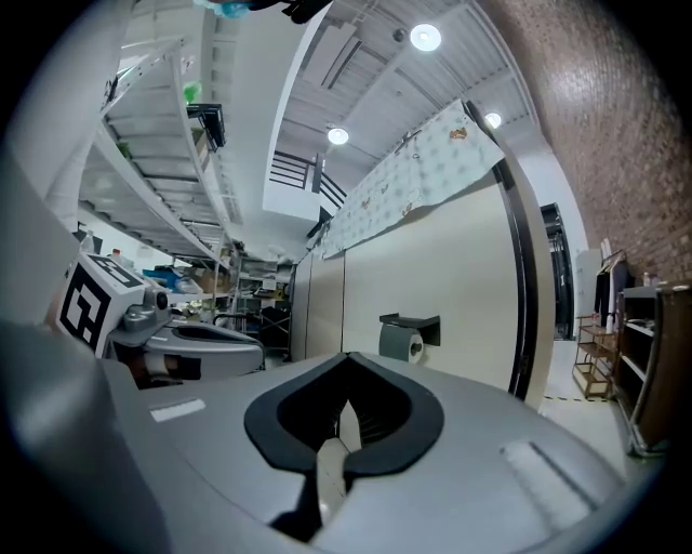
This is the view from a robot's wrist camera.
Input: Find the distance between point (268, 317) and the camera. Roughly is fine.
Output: Somewhere near 2.5 m.
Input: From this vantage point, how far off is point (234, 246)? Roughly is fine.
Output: 2.6 m.
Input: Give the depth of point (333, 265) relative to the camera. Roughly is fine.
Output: Its depth is about 1.2 m.
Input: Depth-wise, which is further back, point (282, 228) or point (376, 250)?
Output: Point (282, 228) is farther.
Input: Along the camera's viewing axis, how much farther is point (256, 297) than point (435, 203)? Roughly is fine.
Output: Point (256, 297) is farther by 2.9 m.
